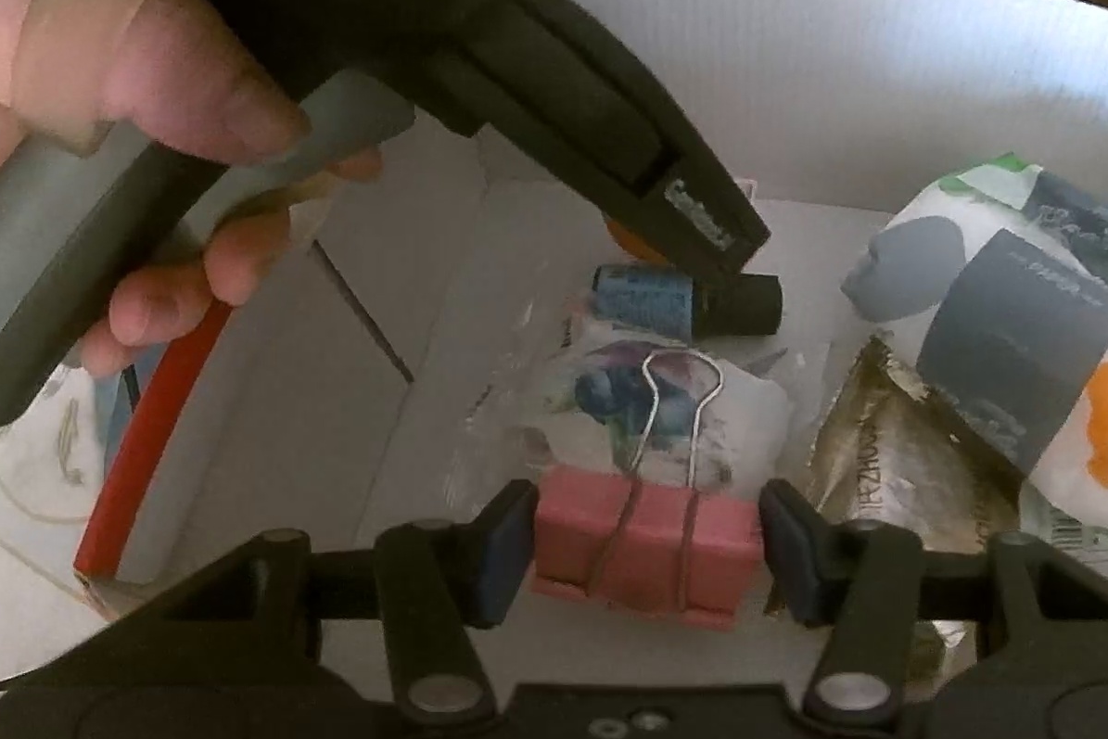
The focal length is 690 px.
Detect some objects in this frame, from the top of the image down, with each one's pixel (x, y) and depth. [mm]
1. clear plastic bag: [567, 386], 182 mm
2. white wrapped package: [591, 401], 179 mm
3. gold foil packet: [886, 449], 178 mm

